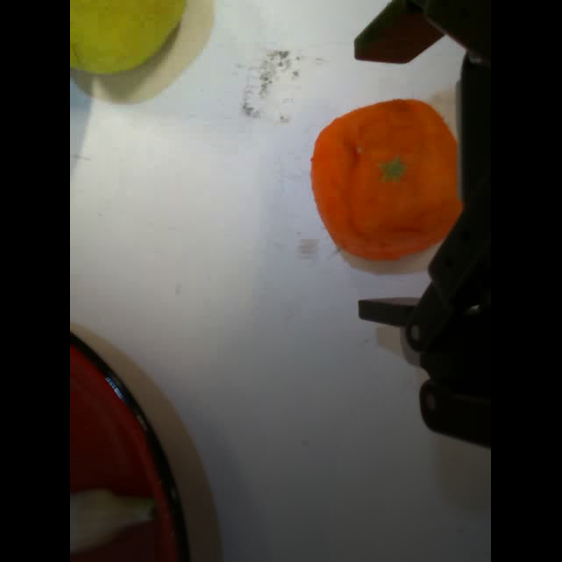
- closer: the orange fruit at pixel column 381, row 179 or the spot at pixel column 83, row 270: orange fruit at pixel column 381, row 179
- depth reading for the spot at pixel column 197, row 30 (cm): 25.0
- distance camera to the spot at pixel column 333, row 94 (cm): 23.7
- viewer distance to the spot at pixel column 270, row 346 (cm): 23.9
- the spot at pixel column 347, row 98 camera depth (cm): 23.6
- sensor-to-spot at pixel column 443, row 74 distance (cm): 22.9
